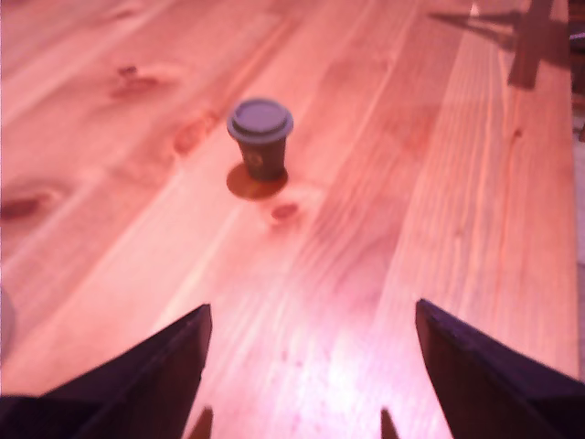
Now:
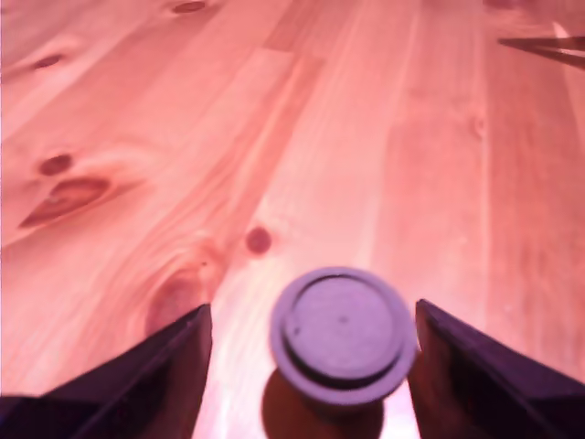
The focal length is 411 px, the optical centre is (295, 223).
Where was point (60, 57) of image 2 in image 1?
[130, 13]
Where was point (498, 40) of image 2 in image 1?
[427, 14]
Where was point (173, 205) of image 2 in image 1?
[193, 93]
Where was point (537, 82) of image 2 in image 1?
[439, 41]
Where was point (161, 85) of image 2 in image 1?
[193, 32]
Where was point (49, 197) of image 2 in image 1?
[124, 86]
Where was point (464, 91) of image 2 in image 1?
[388, 44]
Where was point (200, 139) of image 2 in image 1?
[213, 62]
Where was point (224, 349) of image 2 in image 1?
[212, 153]
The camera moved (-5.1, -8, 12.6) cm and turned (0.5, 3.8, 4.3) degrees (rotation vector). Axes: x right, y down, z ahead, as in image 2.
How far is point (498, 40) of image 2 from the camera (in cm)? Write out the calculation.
Match in image 1: (427, 14)
Lens distortion: small
With the camera's turn undone = (427, 14) rotated by (-0.5, -3.8, -4.3) degrees = (382, 14)
Disparity in x = 382 - 498 = -116 px
Pixels from centre = 382 - 295 = 87 px
Depth = (focal length * move right - pixels from centre * move ahead) / disparity = (411 * (-5.1) - 87 * 12.6) / (-116) = (-2096.1 - 1096.2) / (-116) = -3192.3 / (-116) = 27.5 cm
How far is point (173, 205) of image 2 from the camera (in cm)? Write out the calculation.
Match in image 1: (193, 93)
Lens distortion: small
With the camera's turn undone = (193, 93) rotated by (-0.5, -3.8, -4.3) degrees = (154, 104)
Disparity in y = 104 - 205 = -101 px
Pixels from centre = 104 - 223 = -119 px
Depth = (focal length * move down - pixels from centre * move ahead) / disparity = (411 * (-8) - (-119) * 12.6) / (-101) = (-3288 - (-1499.4)) / (-101) = -1788.6 / (-101) = 17.7 cm
